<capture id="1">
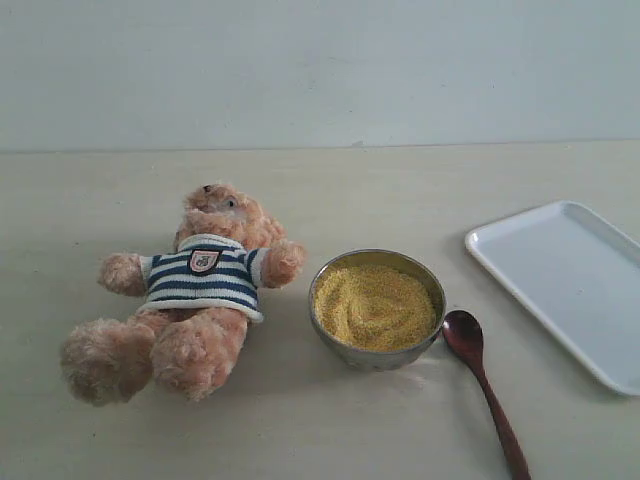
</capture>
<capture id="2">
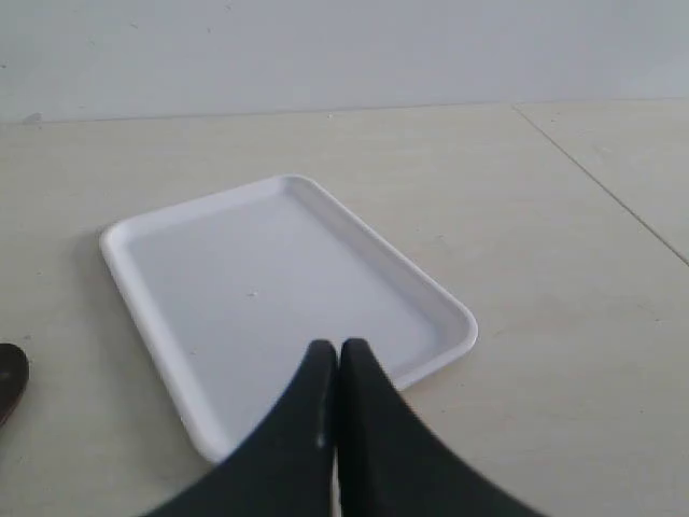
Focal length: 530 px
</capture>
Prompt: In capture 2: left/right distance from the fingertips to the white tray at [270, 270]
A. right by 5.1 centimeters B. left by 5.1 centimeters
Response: B.

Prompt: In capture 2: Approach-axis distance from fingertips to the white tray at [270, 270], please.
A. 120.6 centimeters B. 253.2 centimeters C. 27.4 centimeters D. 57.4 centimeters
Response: C.

